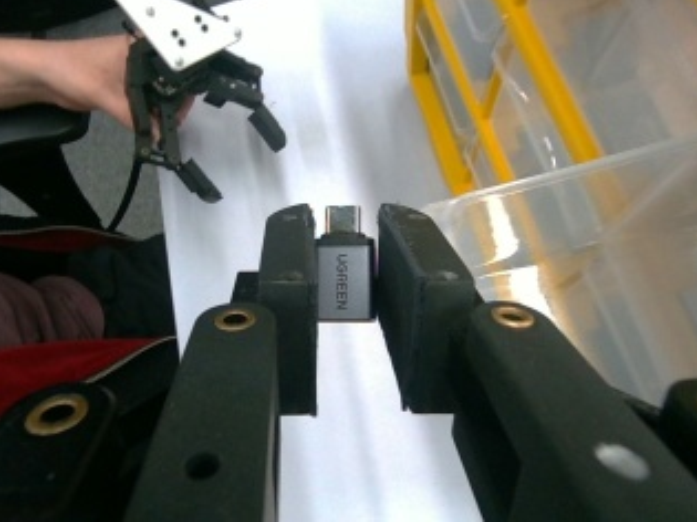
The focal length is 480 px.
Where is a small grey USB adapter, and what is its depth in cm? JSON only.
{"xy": [341, 246], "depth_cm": 9.6}
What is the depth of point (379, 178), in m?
0.453
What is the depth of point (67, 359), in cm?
39.5
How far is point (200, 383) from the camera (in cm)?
6.2
